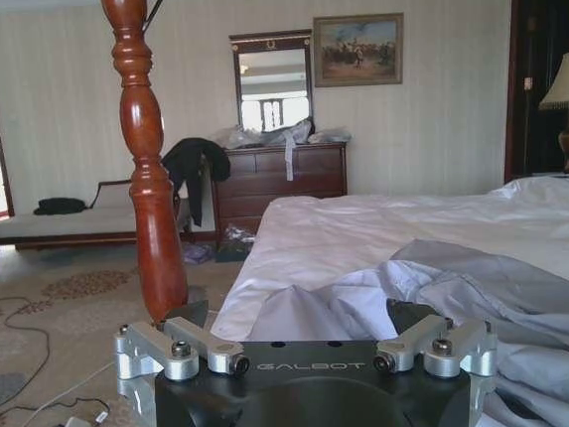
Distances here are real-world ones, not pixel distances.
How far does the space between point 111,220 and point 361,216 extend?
2439 mm

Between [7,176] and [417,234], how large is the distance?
4.266 meters

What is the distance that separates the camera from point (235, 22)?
361.3cm

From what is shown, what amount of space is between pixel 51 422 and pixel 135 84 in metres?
1.255

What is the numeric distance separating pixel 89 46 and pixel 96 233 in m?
1.846

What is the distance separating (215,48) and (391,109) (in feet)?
5.746

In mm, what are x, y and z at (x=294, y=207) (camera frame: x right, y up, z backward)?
(42, 28, -1687)

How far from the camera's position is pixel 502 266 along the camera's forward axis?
600 mm

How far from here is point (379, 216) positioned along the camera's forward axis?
4.604 feet

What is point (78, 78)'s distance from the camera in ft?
12.214

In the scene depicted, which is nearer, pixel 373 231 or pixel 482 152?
pixel 373 231

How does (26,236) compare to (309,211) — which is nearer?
(309,211)

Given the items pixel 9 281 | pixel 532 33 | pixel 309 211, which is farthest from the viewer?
pixel 532 33

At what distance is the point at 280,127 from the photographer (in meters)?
3.698

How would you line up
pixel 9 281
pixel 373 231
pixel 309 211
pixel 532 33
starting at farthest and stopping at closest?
pixel 532 33
pixel 9 281
pixel 309 211
pixel 373 231

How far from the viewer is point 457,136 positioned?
147.79 inches

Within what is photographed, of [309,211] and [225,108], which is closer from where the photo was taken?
[309,211]

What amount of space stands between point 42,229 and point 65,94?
140.4 cm

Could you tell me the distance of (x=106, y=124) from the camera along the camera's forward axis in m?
3.791

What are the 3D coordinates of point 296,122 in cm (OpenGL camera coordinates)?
(10.2, 78.2, -337.8)

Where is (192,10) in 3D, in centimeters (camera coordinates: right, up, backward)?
(-85.5, 188.1, -360.1)

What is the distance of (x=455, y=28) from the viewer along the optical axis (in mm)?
3583

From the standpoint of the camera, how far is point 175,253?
2.699 feet
